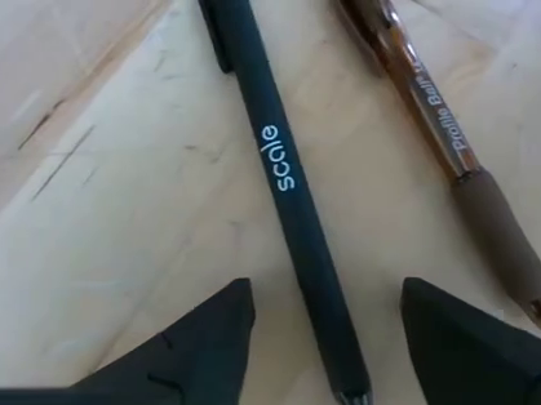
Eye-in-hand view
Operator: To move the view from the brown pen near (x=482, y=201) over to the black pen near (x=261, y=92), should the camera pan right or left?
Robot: Left
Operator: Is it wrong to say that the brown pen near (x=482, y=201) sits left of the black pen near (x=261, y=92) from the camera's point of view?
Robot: Yes
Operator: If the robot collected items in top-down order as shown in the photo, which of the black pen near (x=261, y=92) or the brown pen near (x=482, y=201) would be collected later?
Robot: The brown pen
